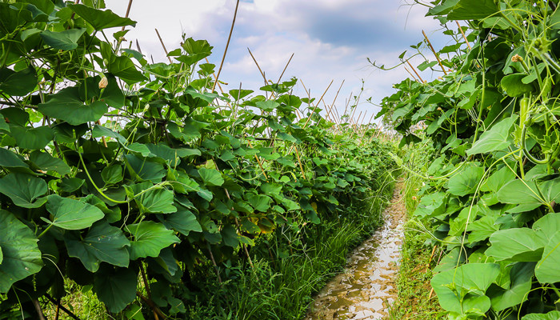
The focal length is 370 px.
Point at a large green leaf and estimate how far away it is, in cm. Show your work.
Pixel: (466, 286)
Edge pixels: (438, 298), (499, 273)
Apparent size = sqrt((499 - 438)**2 + (298 - 273)**2) = 66 px
Physical size ~ 22.1 cm
Distance = focal length * physical size / apparent size = 370 * 22.1 / 66 = 123.9 cm
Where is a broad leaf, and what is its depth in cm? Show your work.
Pixel: (72, 107)
Edge pixels: (40, 103), (106, 112)
Apparent size = sqrt((106 - 40)**2 + (112 - 103)**2) = 67 px
Physical size ~ 22.6 cm
Distance = focal length * physical size / apparent size = 370 * 22.6 / 67 = 124.8 cm
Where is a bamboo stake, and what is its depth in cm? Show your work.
Pixel: (434, 53)
Edge pixels: (422, 30), (446, 74)
Apparent size = sqrt((446 - 422)**2 + (74 - 30)**2) = 50 px
Physical size ~ 33.7 cm
Distance = focal length * physical size / apparent size = 370 * 33.7 / 50 = 249.4 cm
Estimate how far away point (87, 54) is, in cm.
137.1
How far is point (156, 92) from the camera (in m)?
1.815
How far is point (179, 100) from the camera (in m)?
1.848
